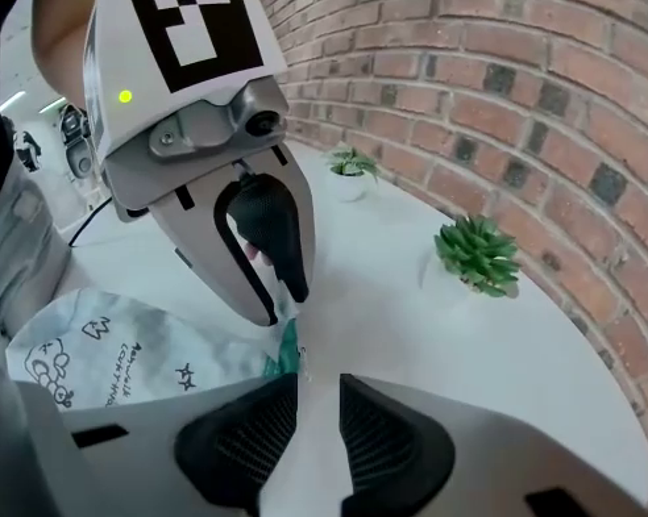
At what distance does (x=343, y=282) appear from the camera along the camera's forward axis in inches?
7.22

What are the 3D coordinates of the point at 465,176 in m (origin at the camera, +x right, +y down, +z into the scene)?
(0.220, -0.132, 0.265)

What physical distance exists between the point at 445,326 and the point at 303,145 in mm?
646

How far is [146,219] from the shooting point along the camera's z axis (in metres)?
0.257

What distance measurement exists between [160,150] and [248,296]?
0.087 m

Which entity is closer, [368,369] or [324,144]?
[368,369]

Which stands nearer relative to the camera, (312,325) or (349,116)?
(312,325)

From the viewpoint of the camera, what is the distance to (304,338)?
0.453 ft

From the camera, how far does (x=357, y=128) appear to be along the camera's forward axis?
1.367 feet

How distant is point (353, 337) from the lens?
0.141 m

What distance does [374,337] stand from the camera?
0.467 feet

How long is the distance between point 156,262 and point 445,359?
30.4 centimetres

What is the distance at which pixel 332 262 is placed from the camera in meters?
0.203

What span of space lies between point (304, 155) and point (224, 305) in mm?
469

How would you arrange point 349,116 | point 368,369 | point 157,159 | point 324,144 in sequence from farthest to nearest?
point 324,144 > point 349,116 > point 368,369 > point 157,159

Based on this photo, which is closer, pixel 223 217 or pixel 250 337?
pixel 223 217

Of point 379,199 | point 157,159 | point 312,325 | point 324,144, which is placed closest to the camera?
point 157,159

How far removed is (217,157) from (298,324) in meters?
0.124

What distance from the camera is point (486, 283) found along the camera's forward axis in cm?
11.3

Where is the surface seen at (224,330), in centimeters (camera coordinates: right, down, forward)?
(-7.7, 5.5, 13.6)

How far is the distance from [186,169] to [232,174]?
2.5 cm

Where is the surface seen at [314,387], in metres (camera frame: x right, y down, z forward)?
(-0.006, 0.083, 0.112)

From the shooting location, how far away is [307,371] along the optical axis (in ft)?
0.392
